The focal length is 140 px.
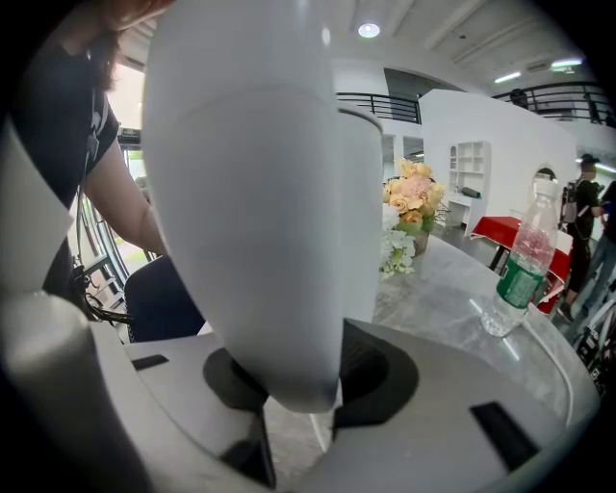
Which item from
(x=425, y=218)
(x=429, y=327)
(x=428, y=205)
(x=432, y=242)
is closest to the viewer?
(x=429, y=327)

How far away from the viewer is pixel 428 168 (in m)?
0.222

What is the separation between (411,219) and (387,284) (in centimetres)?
14.0

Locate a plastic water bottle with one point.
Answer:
(520,261)

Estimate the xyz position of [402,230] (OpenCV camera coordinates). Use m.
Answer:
(0.143, -0.023, 0.202)

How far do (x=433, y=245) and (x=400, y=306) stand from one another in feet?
1.100

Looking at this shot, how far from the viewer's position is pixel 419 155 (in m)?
3.311

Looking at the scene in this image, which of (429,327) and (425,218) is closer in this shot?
(429,327)

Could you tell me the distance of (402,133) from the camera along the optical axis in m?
3.060

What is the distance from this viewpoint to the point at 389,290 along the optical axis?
26.0 cm

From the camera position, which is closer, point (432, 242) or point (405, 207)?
point (405, 207)

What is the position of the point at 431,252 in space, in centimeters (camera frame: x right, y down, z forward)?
(36.5, 2.2, 36.2)

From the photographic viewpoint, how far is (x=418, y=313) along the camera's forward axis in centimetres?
19.6

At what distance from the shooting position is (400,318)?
7.74 inches

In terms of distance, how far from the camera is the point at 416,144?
3228 millimetres

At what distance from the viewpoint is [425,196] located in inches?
8.10

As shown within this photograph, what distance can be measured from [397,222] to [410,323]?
0.156m

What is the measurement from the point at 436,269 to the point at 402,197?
0.214m
